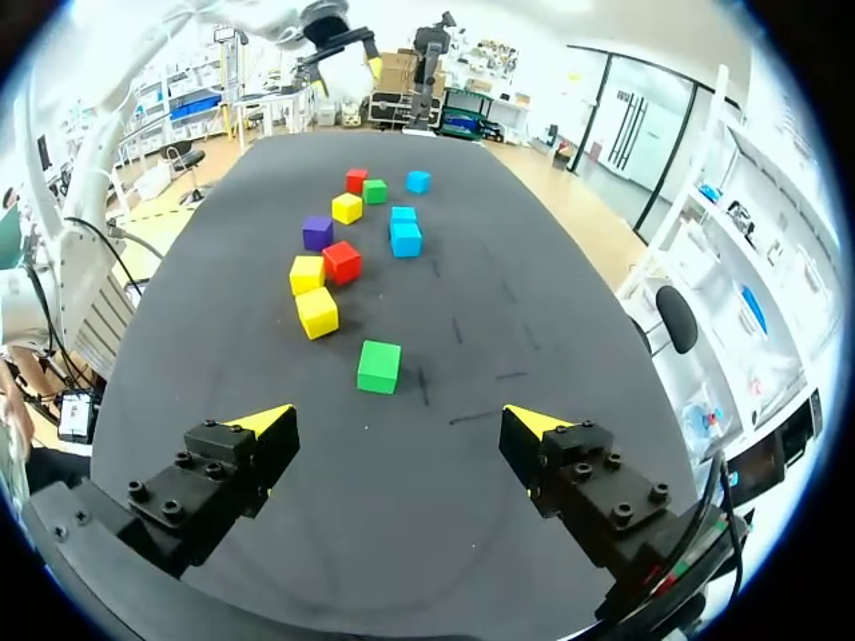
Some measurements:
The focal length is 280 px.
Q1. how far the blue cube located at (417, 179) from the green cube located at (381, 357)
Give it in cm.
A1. 34.7 centimetres

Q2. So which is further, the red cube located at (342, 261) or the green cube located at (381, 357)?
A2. the red cube

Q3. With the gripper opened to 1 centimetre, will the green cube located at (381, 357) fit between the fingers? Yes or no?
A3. no

